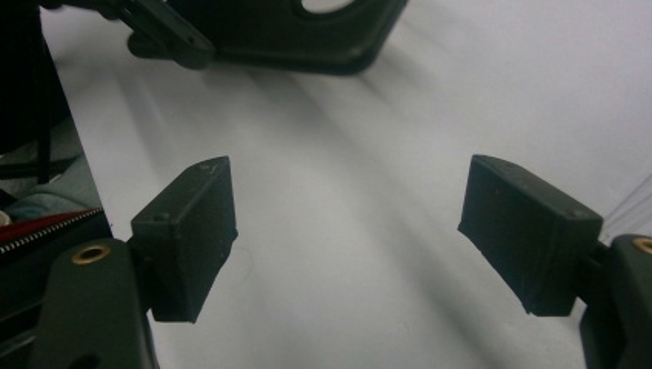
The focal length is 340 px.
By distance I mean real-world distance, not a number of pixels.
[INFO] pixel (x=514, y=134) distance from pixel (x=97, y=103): 293 mm
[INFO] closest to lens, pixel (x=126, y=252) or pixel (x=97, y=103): pixel (x=126, y=252)
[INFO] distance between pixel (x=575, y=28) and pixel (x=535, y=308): 172 mm
